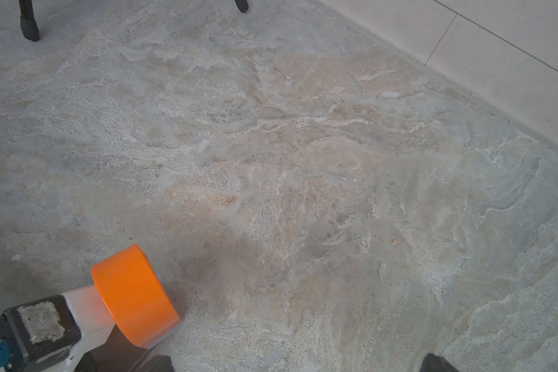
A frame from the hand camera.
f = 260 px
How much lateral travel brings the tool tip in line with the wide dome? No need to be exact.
The side-to-side move that centers the gripper on the wide dome is 0.12 m to the left.

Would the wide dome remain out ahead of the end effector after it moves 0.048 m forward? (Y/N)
Y

